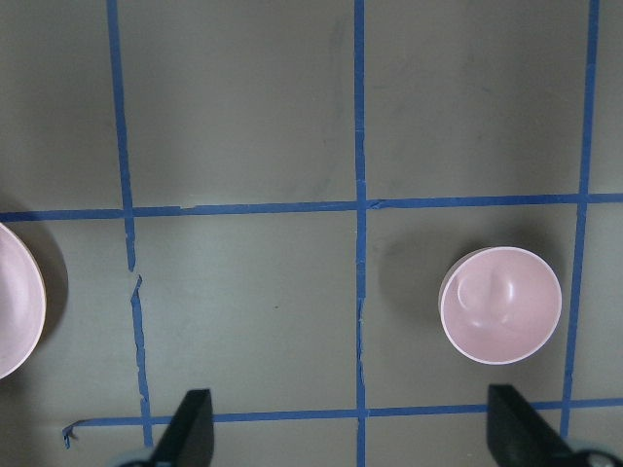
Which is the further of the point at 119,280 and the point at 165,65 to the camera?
the point at 119,280

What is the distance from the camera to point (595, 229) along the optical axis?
0.484 meters

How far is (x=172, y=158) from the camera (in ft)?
1.510

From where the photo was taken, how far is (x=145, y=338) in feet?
1.615

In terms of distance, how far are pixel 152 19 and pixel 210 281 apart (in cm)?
26.7

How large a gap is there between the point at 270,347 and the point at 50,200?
0.907ft

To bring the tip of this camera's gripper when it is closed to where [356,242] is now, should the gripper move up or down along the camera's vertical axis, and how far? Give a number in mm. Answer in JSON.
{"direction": "up", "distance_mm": 50}

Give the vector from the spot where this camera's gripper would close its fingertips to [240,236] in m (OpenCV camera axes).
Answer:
(-0.088, -0.056, 0.315)

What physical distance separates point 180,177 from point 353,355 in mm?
267

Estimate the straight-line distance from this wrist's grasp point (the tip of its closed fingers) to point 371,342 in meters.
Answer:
0.349

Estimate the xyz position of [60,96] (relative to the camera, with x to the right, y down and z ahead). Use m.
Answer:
(-0.250, -0.138, 0.448)

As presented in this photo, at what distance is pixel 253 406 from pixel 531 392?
0.318 meters

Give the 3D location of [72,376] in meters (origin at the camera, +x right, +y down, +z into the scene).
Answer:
(-0.265, 0.156, 0.497)

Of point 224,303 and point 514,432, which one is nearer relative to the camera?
point 514,432

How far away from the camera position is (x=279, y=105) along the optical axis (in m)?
0.454

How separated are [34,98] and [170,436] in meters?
0.450

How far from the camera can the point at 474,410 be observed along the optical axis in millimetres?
517

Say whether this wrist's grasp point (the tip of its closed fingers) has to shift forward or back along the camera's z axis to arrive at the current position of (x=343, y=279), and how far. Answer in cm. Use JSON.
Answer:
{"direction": "forward", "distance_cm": 32.6}

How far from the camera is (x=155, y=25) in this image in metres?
0.438

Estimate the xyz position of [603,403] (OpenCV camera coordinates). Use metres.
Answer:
(0.335, 0.195, 0.519)

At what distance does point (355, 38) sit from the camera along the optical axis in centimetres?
44.4

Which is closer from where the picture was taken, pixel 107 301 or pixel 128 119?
pixel 128 119

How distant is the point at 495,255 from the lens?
46.6 cm

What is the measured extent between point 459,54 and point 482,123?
0.234ft

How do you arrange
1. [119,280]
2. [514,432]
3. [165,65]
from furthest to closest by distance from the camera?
1. [119,280]
2. [165,65]
3. [514,432]

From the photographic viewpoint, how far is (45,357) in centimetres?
49.3

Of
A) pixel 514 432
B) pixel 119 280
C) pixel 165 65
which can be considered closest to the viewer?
pixel 514 432
